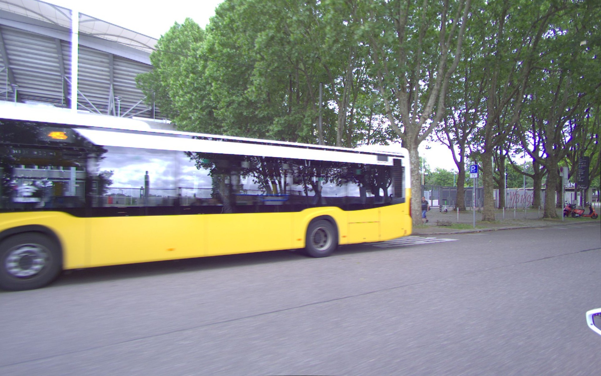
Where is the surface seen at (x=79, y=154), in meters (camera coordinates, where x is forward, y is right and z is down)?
(6.94, -5.03, -0.78)

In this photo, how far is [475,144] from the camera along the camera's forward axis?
122 ft

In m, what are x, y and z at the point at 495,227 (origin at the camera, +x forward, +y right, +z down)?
(15.85, 9.90, 1.83)

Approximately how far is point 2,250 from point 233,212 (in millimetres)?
3869

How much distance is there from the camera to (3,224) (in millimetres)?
5013

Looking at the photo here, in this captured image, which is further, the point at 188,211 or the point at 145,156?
the point at 145,156

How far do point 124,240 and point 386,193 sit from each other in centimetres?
692

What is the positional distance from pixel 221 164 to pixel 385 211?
197 inches

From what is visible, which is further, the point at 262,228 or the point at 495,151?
the point at 495,151

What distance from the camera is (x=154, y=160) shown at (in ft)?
22.4

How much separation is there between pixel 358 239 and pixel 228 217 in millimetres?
3728

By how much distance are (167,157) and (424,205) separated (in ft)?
51.4

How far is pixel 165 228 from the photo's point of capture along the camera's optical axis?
617 centimetres

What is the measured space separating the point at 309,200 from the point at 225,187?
213cm

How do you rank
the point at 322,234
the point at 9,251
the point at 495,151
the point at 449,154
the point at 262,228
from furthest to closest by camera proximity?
the point at 495,151, the point at 449,154, the point at 322,234, the point at 262,228, the point at 9,251

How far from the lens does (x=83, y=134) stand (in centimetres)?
558

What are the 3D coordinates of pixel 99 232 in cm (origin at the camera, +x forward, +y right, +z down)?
(564, -372, 75)

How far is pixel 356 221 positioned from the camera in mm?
8584

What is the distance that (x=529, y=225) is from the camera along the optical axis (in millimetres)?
17024

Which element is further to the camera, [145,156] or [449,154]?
[449,154]

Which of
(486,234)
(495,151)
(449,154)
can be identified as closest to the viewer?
(486,234)

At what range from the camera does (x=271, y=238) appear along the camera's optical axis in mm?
7295

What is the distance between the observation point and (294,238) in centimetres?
758
